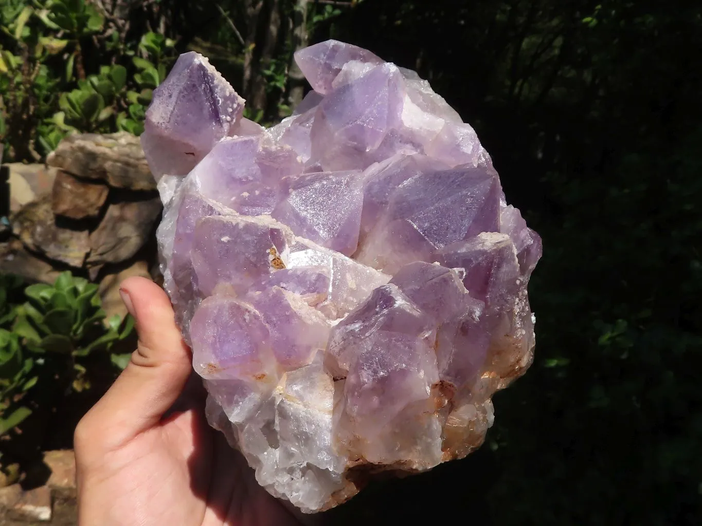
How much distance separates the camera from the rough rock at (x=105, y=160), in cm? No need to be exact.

I'd say 193 cm.

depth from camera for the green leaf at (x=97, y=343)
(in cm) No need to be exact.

It's about 175 cm away.

